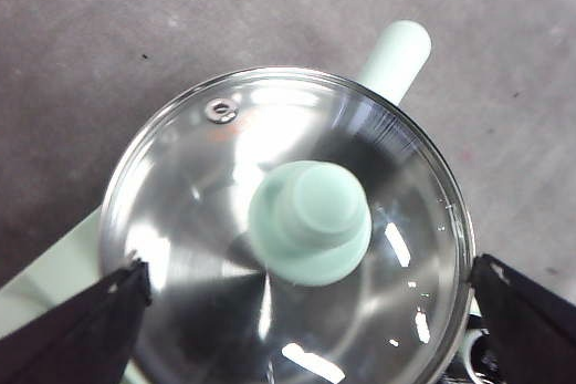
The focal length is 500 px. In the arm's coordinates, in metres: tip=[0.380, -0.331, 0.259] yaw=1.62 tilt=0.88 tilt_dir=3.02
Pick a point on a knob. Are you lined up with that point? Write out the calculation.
Knob: at (310, 221)
Spot straight below the gripper: (270, 336)
Offset right in the picture ≈ 0.006 m
Offset up in the picture ≈ 0.028 m
Picture right, in the arm's axes = (cos(yaw), sin(yaw)) = (cos(1.62), sin(1.62)) = (-0.049, 0.999)
Picture up, in the arm's axes = (-sin(yaw), cos(yaw)) = (-0.999, -0.049)
Move = offset right * picture right + offset up * picture up = 0.006 * (-0.049, 0.999) + 0.028 * (-0.999, -0.049) = (-0.028, 0.005) m
Goal = tip + move = (0.380, -0.331) + (-0.028, 0.005) = (0.352, -0.326) m
Distance to move = sqrt((-0.028)^2 + 0.005^2) = 0.028 m
Lined up (within 0.02 m)? 0.028 >= 0.02, so no
